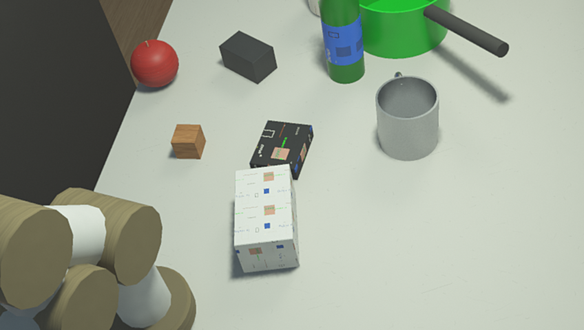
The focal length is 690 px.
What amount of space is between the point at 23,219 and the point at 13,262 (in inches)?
1.39

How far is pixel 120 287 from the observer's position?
0.757 meters

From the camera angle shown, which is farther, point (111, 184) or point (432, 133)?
point (111, 184)

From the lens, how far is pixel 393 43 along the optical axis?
3.597ft

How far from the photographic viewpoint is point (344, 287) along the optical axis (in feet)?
2.827

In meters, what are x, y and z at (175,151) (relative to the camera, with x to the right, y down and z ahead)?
(-0.175, -0.020, 1.035)

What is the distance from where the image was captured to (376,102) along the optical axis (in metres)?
0.944

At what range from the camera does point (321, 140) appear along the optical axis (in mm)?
1029

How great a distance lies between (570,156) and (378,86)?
1.003 feet

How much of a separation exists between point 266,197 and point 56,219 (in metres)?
0.345

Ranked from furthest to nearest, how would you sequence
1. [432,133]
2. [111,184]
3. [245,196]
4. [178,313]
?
[111,184], [432,133], [245,196], [178,313]

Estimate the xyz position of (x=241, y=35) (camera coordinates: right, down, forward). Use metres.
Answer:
(-0.084, -0.216, 1.145)

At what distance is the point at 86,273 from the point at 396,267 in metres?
0.396

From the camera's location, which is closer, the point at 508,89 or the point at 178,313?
the point at 178,313

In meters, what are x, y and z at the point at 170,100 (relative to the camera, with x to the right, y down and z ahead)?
(-0.201, -0.107, 1.137)

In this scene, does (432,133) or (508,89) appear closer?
(432,133)

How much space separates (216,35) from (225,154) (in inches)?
11.47

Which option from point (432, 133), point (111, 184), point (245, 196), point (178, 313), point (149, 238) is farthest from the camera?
point (111, 184)

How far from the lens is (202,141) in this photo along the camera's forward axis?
3.428 ft

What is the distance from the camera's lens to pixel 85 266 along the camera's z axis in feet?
2.160

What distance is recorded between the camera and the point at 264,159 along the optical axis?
98.7 centimetres

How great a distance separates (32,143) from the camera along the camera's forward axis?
129.0 centimetres

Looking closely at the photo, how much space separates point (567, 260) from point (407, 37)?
16.95 inches
